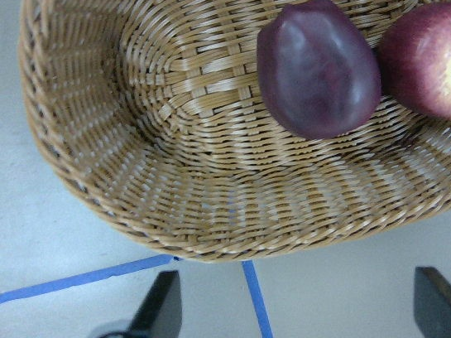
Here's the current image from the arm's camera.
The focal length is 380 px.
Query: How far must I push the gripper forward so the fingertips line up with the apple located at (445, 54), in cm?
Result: Looks like 8.4 centimeters.
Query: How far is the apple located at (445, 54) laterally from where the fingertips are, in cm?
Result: 9.6 centimeters to the right.
